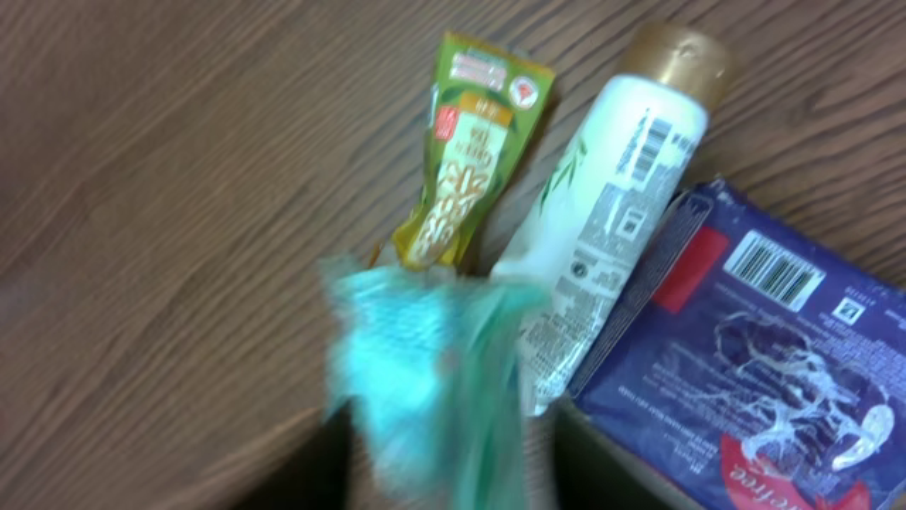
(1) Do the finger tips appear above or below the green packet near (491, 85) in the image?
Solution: below
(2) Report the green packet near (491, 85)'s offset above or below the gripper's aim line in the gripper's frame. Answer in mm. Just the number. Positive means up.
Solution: +54
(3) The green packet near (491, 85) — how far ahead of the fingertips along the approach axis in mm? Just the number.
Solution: 141
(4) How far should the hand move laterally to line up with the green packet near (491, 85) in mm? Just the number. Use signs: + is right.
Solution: +18
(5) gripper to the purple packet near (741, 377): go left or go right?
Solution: right
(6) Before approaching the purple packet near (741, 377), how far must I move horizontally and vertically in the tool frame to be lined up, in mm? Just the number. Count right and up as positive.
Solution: (+117, -51)
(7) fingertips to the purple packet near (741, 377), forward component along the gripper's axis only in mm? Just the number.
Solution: 75
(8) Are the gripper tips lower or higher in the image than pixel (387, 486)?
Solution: higher
